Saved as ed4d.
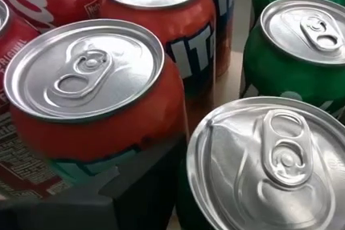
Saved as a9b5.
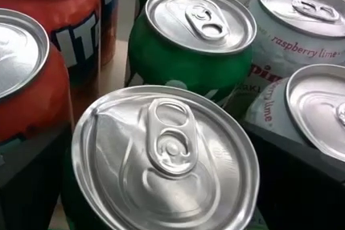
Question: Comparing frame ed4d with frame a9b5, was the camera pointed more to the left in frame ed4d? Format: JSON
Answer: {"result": "yes"}

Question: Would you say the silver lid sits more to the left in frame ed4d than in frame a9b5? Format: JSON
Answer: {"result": "no"}

